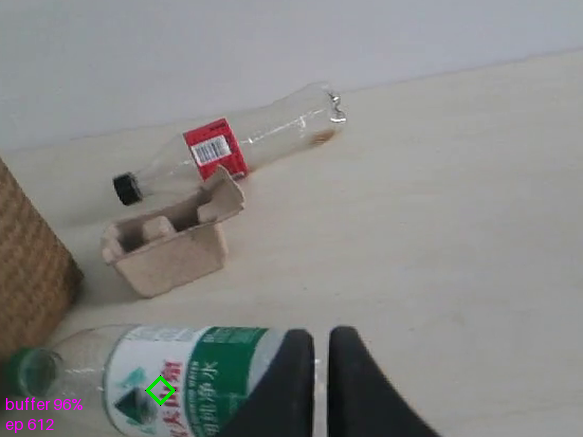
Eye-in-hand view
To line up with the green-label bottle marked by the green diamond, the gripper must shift left.
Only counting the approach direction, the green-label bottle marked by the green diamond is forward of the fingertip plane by 0.13 m.
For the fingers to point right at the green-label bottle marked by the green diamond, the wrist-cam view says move down.
